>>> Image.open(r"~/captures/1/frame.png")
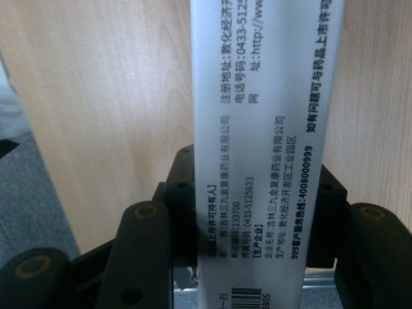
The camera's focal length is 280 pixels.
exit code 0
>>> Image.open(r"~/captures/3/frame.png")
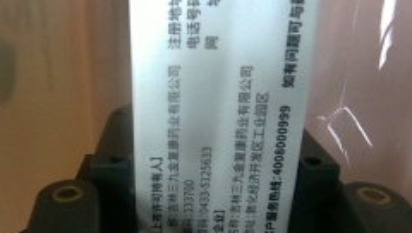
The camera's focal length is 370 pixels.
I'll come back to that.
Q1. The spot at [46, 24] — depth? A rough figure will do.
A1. 0.15 m, roughly.

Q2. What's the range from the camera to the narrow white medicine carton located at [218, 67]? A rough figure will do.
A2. 0.07 m or so.

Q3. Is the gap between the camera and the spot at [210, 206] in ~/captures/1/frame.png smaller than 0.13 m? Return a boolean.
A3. True

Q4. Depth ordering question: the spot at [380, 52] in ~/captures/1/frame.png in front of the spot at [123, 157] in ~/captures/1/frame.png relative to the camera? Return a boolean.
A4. True

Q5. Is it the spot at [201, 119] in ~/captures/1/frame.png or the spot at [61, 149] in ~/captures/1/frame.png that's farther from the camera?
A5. Looks like the spot at [61, 149] in ~/captures/1/frame.png.

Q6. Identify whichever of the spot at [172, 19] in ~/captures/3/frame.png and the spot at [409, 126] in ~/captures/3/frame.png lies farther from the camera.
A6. The spot at [409, 126] in ~/captures/3/frame.png is deeper.

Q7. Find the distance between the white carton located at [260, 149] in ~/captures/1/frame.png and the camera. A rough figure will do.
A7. Somewhere near 0.07 m.

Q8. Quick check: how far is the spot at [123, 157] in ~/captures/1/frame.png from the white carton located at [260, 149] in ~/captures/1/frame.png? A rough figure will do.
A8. ~0.20 m

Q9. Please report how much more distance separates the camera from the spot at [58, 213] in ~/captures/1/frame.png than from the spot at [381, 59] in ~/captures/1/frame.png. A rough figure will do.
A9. 0.84 m behind.

